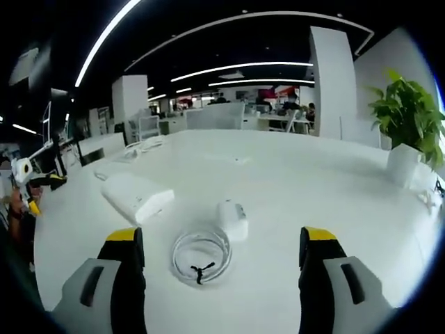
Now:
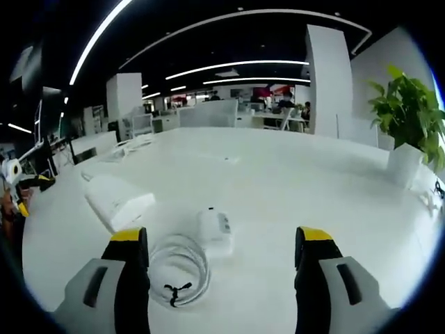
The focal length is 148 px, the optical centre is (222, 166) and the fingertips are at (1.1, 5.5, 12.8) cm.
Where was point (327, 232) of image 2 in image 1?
[331, 231]
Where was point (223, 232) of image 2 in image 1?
[241, 219]
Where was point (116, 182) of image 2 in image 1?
[135, 180]
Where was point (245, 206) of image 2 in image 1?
[256, 200]
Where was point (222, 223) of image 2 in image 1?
[240, 211]
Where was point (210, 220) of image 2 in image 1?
[229, 210]
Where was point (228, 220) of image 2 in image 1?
[244, 210]
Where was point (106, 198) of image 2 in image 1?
[126, 195]
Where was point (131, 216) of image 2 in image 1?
[153, 210]
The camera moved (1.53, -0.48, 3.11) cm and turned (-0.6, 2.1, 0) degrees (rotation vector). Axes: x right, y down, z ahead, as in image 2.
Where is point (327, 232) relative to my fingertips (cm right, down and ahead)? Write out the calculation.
Same point in image 1: (331, 231)
Lens distortion: too large to triangulate
Depth by eye: about 14.5 cm
Right of the camera: about 14.1 cm
Down from the camera: about 8.8 cm
Offset = (right, down, depth) - fingertips = (14.1, 8.8, 14.5) - (1.1, 5.5, 12.8) = (13.0, 3.3, 1.7) cm
Would closing now pinch that exact spot? no
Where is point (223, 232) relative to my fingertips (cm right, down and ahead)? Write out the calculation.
Same point in image 1: (241, 219)
Lens distortion: too large to triangulate
Depth by eye: about 13.5 cm
Right of the camera: about 0.1 cm
Down from the camera: about 6.5 cm
Offset = (right, down, depth) - fingertips = (0.1, 6.5, 13.5) - (1.1, 5.5, 12.8) = (-1.0, 1.0, 0.7) cm
Would closing now pinch that exact spot? maybe
